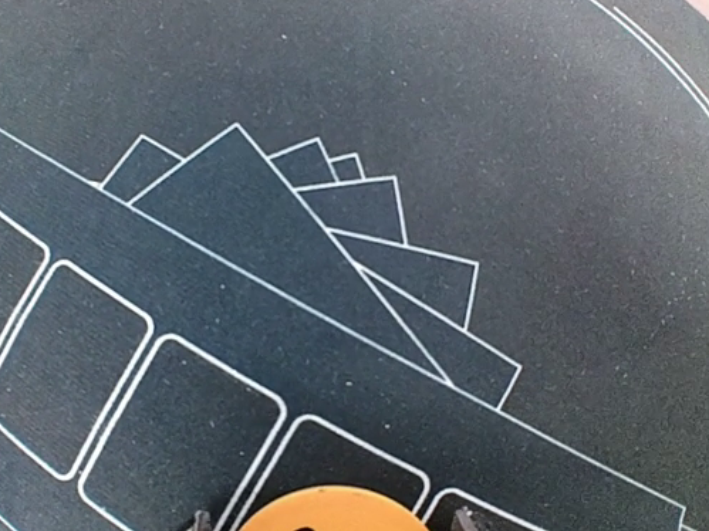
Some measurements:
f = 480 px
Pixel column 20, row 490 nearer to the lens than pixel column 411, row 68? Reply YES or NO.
YES
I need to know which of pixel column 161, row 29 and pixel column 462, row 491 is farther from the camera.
pixel column 161, row 29
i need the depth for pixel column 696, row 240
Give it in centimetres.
11.9 cm
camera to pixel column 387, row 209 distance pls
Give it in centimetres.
11.4 cm
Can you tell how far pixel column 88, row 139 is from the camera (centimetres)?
11.5 cm
